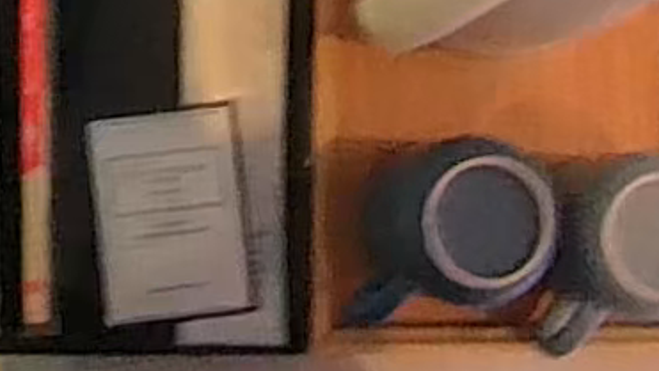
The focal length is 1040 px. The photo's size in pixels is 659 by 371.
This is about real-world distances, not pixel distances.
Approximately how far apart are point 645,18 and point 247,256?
10.24 inches

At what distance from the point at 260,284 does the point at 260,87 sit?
100 millimetres

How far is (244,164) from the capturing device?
1.703ft

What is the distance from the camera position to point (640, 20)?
586 mm

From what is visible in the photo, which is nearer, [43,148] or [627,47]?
[43,148]

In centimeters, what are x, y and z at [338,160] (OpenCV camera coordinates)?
(0.4, -1.3, 53.1)

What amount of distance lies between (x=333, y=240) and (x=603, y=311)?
13.5 cm

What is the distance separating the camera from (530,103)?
579 millimetres

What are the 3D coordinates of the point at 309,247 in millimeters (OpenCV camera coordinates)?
(-10, 32, 528)

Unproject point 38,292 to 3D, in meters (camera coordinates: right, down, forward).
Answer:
(-0.143, 0.053, 0.504)

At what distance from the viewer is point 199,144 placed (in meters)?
0.52

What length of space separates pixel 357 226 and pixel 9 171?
0.582ft

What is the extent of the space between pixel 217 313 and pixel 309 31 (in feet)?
0.50

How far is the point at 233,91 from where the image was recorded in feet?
1.70

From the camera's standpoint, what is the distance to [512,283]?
489 millimetres

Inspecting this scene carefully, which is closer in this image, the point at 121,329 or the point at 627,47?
the point at 121,329

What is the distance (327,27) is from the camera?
21.15 inches

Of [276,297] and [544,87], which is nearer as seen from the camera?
[276,297]

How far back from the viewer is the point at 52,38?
0.51 m

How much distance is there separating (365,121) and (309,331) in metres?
0.11

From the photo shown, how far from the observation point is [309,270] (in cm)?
52.7
